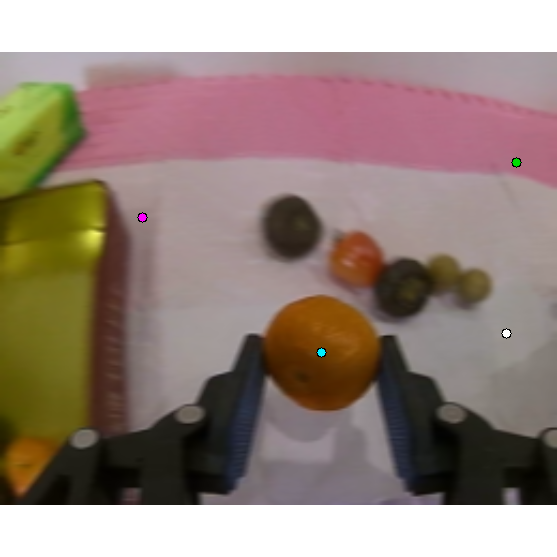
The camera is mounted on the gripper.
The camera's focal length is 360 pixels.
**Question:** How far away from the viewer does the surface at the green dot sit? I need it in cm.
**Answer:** 29.2cm

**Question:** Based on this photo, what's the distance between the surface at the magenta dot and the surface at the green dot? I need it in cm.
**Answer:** 34.6cm

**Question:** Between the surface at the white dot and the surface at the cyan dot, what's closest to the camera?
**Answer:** the surface at the cyan dot

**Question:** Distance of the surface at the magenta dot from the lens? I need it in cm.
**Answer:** 25.0cm

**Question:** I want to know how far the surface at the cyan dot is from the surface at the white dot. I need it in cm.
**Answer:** 16.7cm

